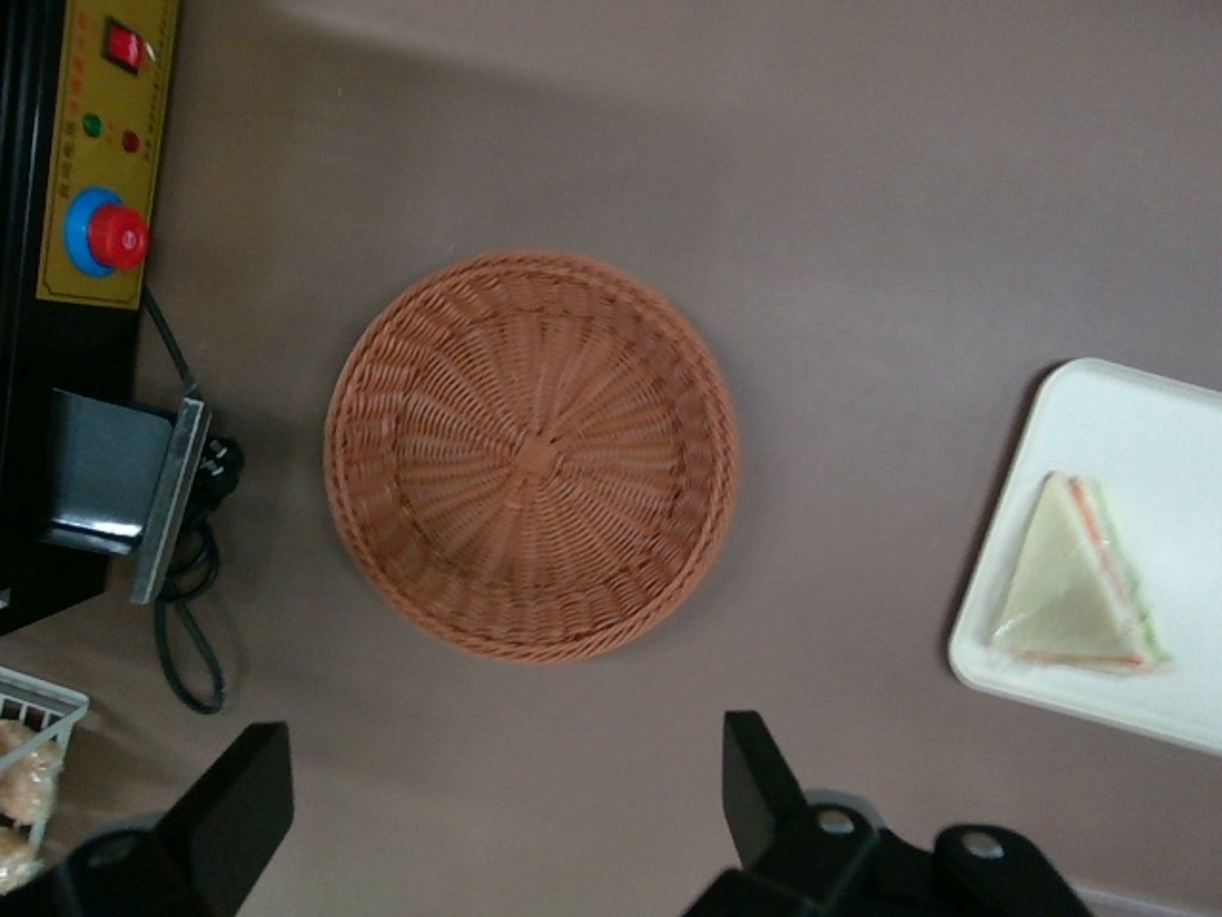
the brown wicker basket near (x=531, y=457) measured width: 11.5 inches
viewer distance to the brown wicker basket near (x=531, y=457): 22.3 inches
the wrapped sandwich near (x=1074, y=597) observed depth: 22.6 inches
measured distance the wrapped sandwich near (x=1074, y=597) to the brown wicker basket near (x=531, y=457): 17.2 inches
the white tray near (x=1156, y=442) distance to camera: 22.0 inches
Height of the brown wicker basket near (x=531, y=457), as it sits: 2.1 inches
